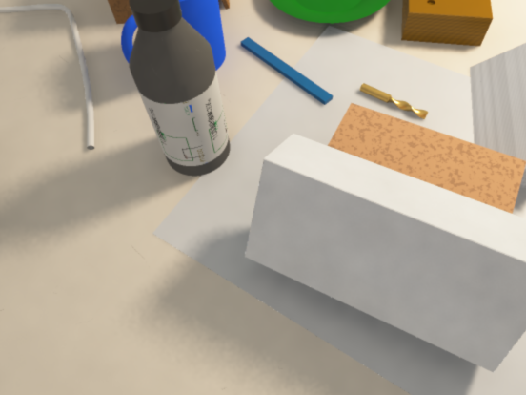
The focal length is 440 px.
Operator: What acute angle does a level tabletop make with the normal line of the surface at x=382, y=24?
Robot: 90 deg
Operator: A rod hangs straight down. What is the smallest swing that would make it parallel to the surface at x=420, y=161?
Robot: 90 deg
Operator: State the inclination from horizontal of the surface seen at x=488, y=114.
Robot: 42 deg
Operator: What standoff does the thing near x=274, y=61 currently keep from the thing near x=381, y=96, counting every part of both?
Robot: 2.8 cm
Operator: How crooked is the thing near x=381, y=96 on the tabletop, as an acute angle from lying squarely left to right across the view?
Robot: 36 deg
